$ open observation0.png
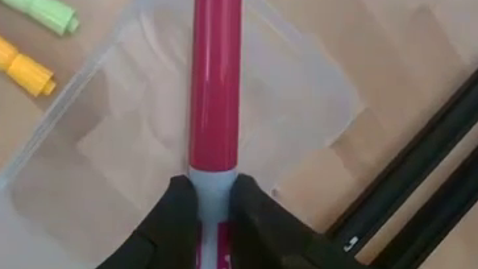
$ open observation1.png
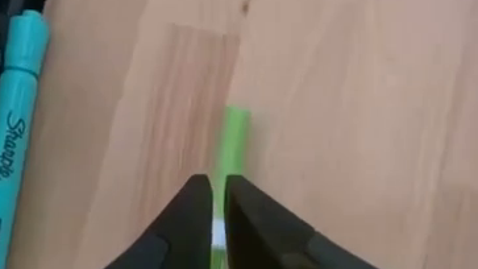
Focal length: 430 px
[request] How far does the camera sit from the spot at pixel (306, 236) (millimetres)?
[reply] about 74 millimeters
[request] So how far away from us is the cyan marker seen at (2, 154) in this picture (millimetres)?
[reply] about 165 millimeters
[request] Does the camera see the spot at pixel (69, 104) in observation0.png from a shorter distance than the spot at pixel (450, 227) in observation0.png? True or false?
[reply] true
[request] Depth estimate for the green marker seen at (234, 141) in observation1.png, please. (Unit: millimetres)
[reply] about 186 millimeters
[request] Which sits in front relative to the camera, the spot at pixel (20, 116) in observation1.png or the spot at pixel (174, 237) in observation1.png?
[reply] the spot at pixel (174, 237) in observation1.png
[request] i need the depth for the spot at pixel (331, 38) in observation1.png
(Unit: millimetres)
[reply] about 200 millimeters
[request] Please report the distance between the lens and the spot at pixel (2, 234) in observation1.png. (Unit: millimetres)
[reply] about 163 millimeters
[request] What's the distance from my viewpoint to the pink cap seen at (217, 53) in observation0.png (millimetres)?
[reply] about 93 millimeters
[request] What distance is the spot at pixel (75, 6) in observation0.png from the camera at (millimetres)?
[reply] about 260 millimeters
